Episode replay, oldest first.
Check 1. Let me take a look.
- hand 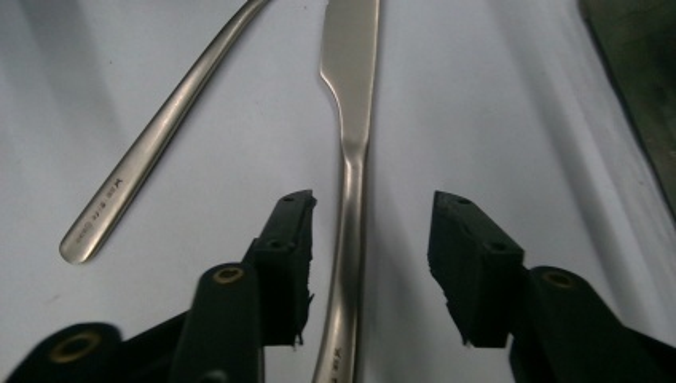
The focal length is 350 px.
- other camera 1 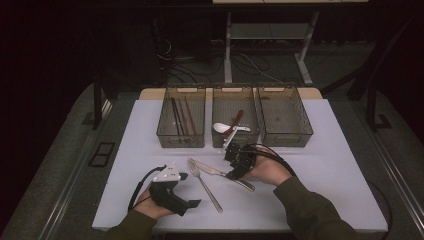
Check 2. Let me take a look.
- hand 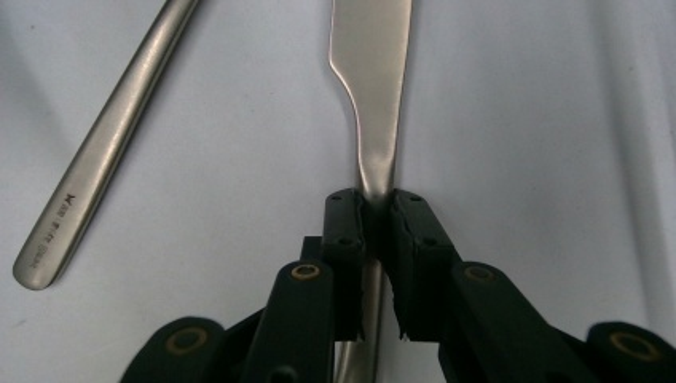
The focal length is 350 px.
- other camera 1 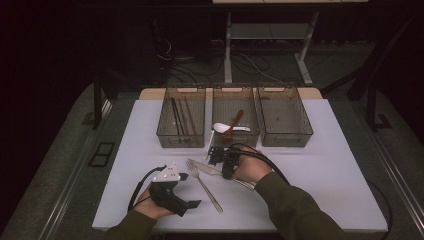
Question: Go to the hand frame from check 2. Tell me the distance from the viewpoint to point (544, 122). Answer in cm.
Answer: The camera is 10.1 centimetres from point (544, 122).

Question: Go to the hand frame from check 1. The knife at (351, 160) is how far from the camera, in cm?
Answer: Around 13.3 centimetres.

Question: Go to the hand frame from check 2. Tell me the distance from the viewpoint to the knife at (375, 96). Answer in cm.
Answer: Depth: 8.1 centimetres.

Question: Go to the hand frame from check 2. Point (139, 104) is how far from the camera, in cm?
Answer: Somewhere near 9.6 centimetres.

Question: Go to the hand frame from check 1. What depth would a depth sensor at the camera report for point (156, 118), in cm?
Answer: That's 13.2 centimetres.

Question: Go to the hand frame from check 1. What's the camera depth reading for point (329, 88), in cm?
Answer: Maybe 13.5 centimetres.

